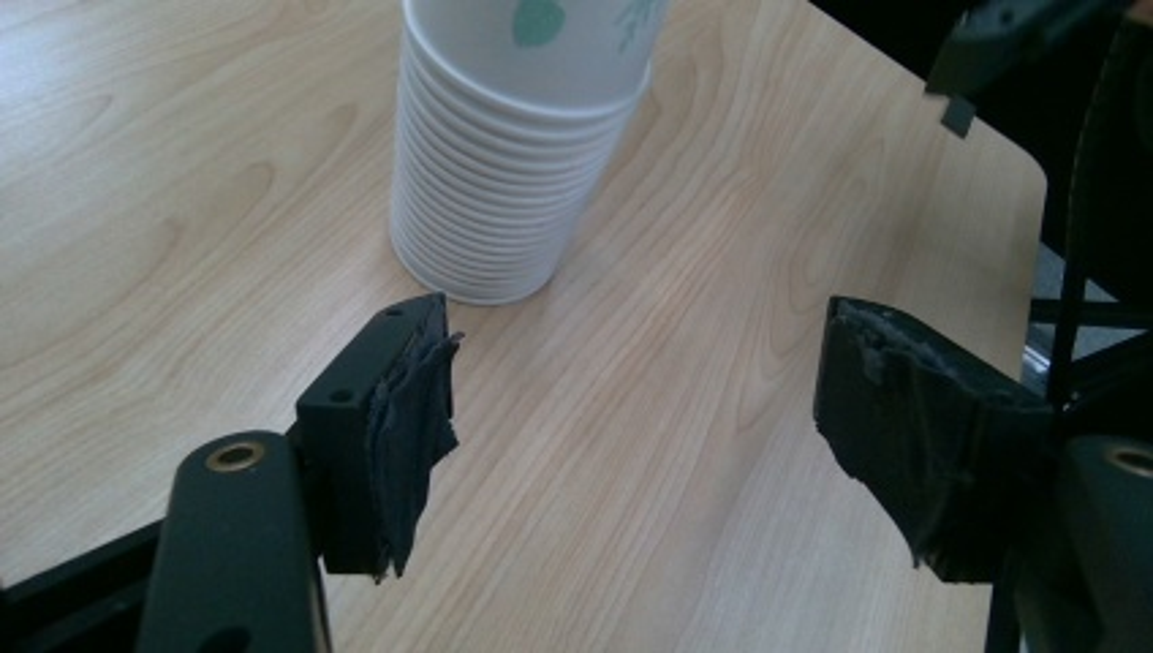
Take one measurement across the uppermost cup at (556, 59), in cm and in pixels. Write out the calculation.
Physical span ~ 5.5 cm
Edge pixels: (439, 59), (648, 59)
Span in pixels = 648 - 439 = 209 px
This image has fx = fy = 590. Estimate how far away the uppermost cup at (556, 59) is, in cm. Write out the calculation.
Depth = focal length * physical span / span in pixels = 590 * 5.5 / 209 = 15.5 cm
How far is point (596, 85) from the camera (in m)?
0.154
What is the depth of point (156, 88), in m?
0.241
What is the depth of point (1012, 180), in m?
0.407
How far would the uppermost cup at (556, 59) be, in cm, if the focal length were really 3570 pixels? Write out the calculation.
Depth = focal length * physical span / span in pixels = 3570 * 5.5 / 209 = 93.9 cm
